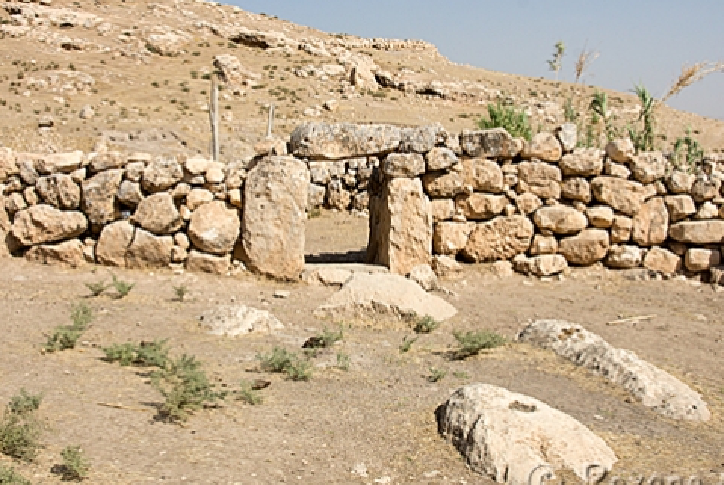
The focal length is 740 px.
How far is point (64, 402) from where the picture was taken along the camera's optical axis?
4959 mm

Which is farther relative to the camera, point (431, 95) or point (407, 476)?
point (431, 95)

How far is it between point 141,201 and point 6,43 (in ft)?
75.4

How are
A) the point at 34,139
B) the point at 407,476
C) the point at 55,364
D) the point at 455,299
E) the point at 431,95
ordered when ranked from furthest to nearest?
the point at 431,95, the point at 34,139, the point at 455,299, the point at 55,364, the point at 407,476

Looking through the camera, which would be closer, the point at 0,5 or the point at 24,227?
the point at 24,227

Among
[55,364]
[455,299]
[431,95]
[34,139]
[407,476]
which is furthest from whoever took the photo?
[431,95]

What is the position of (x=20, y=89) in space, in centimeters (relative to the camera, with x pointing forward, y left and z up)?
(2373, 1085, 485)

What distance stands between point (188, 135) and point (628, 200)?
42.2 ft

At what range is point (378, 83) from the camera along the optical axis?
3089 cm

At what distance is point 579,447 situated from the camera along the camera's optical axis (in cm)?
425

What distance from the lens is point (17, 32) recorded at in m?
29.3

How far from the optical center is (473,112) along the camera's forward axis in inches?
1140

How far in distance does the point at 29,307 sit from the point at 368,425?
14.0 ft

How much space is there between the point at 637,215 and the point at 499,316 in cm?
295

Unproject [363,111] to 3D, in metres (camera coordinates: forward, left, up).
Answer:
(26.28, -0.06, 4.66)

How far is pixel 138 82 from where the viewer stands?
26486 mm

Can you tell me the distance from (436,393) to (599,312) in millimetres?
3868

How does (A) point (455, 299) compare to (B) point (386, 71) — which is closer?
(A) point (455, 299)

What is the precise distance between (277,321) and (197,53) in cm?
2602

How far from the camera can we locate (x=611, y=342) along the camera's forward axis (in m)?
7.62

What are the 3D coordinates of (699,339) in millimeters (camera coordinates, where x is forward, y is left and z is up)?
(7783, -3541, -1015)

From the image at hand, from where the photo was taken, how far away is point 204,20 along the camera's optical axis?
3573 centimetres

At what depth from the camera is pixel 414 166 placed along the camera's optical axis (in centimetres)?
954
